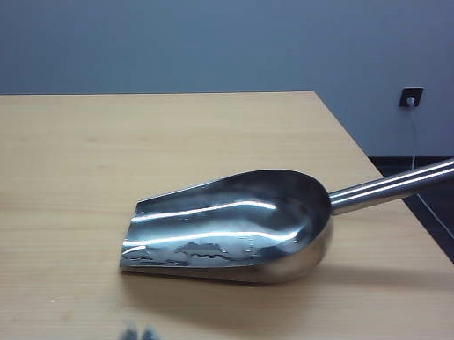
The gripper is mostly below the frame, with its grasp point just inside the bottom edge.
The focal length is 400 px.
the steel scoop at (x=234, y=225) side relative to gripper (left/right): right
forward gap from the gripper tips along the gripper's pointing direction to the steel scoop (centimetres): 20.8
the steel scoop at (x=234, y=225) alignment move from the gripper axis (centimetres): 5.3 to the right / 12.7 down
